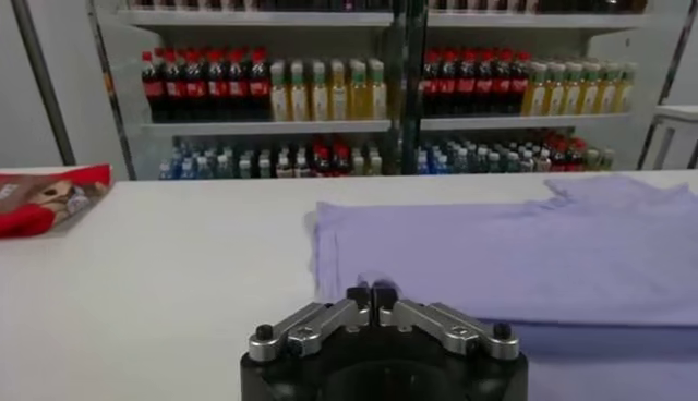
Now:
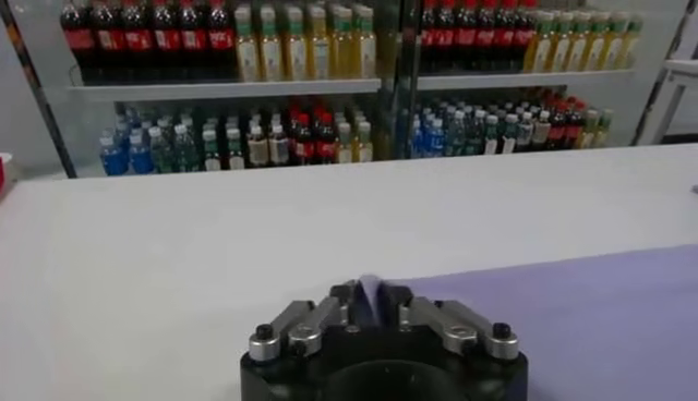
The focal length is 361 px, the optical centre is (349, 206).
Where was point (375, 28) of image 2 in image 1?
[386, 79]
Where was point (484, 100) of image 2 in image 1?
[490, 140]
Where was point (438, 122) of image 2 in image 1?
[443, 158]
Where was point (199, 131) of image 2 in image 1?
[236, 160]
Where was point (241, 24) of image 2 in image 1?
[275, 76]
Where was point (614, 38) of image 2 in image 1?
[608, 86]
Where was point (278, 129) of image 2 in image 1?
[302, 160]
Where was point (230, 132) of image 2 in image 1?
[262, 162]
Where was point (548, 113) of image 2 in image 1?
[548, 152]
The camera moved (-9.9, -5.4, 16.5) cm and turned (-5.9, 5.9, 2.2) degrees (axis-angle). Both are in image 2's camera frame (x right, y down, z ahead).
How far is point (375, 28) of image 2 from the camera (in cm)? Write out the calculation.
Same point in image 1: (386, 79)
Lens distortion: small
Without the rotation = (386, 79) rotated by (5.9, -5.9, -2.2) degrees = (344, 36)
Shift in x = 344 − 375 = -31 px
Pixels from centre = 344 − 349 = -5 px
Depth = (focal length × move right − pixels from centre × move ahead) / shift = (361 × (-9.9) − (-5) × 16.5) / (-31) = (-3573.9 − (-82.5)) / (-31) = -3491.4 / (-31) = 112.6 cm
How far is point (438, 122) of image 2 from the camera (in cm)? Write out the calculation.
Same point in image 1: (443, 158)
Lens distortion: small
Without the rotation = (443, 158) rotated by (5.9, -5.9, -2.2) degrees = (403, 118)
Shift in x = 403 − 438 = -35 px
Pixels from centre = 403 − 349 = 54 px
Depth = (focal length × move right − pixels from centre × move ahead) / shift = (361 × (-9.9) − 54 × 16.5) / (-35) = (-3573.9 − 891) / (-35) = -4464.9 / (-35) = 127.6 cm
